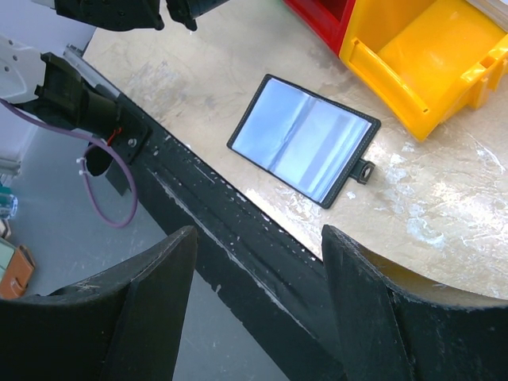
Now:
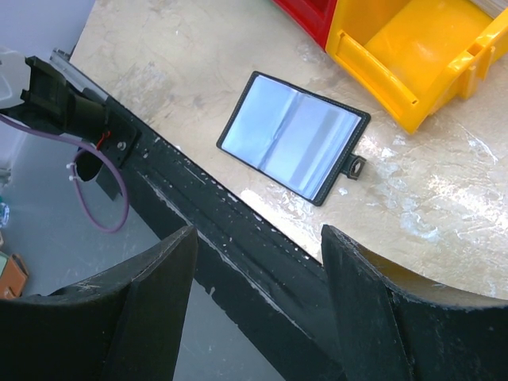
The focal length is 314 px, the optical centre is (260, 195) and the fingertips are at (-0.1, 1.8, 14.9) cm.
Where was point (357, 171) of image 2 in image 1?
[367, 176]
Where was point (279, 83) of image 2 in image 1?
[291, 87]
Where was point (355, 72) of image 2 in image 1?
[368, 79]
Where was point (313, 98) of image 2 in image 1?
[324, 102]
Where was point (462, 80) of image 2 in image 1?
[473, 91]
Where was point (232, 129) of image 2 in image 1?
[243, 130]
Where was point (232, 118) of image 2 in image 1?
[243, 119]
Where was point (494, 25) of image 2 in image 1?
[506, 39]
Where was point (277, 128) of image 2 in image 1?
[288, 131]
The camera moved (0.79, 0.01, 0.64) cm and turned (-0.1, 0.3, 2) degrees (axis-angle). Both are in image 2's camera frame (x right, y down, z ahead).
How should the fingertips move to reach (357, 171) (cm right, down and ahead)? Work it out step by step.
Same point in image 1: (367, 176)
Lens distortion: small
Corrected for the turn = (367, 176) rotated by (0.1, -0.3, -2) degrees = (364, 172)
Shift in x = 364 - 357 = 7 px, too small to triangulate
Depth ~ 29.5 cm
Right of the camera = (x - centre x) * depth / focal length = (357 - 260) * 29.5 / 314 = 9.1 cm
Down from the camera = (y - centre y) * depth / focal length = (171 - 195) * 29.5 / 314 = -2.3 cm
Offset = (right, down, depth) - fingertips = (9.1, -2.3, 29.5) - (-0.1, 1.8, 14.9) = (9.2, -4.1, 14.6) cm
Between the fingers? no
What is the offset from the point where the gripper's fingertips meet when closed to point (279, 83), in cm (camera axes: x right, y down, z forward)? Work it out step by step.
Same point in image 1: (291, 87)
Lens distortion: small
Corrected for the turn = (291, 87) rotated by (0.1, -0.3, -2) degrees = (286, 85)
Shift in x = 286 - 279 = 7 px, too small to triangulate
Depth ~ 35.3 cm
Right of the camera = (x - centre x) * depth / focal length = (279 - 260) * 35.3 / 314 = 2.1 cm
Down from the camera = (y - centre y) * depth / focal length = (83 - 195) * 35.3 / 314 = -12.6 cm
Offset = (right, down, depth) - fingertips = (2.1, -12.6, 35.3) - (-0.1, 1.8, 14.9) = (2.2, -14.4, 20.4) cm
Between the fingers? no
